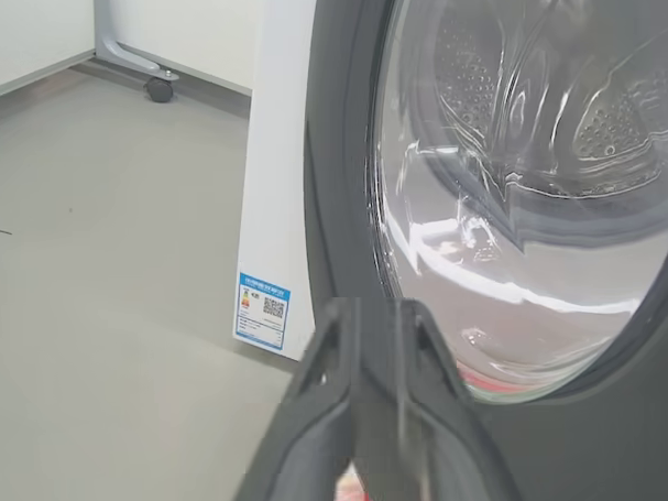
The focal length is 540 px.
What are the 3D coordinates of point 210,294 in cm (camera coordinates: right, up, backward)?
(-17.2, -6.3, -80.0)

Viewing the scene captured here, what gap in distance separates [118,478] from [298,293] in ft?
0.833

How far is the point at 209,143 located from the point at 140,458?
0.700 m

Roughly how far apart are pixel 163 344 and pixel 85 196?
13.95 inches

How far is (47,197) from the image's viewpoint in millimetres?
912

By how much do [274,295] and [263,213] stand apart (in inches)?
4.27

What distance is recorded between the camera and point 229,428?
63.3cm

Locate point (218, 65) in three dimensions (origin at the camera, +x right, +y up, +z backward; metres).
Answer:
(-0.236, 0.381, -1.136)

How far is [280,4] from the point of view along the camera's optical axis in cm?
44.4

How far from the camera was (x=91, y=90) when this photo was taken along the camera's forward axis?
1.228m

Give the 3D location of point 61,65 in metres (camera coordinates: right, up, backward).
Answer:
(-0.551, 0.375, -1.138)

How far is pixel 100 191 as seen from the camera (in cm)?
94.6

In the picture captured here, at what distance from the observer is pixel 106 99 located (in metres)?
1.207

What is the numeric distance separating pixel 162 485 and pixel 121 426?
8.5 cm

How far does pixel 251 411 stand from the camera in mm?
656

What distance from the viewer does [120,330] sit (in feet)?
2.367

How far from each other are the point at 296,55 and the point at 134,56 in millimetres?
870

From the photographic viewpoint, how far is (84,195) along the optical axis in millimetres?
933
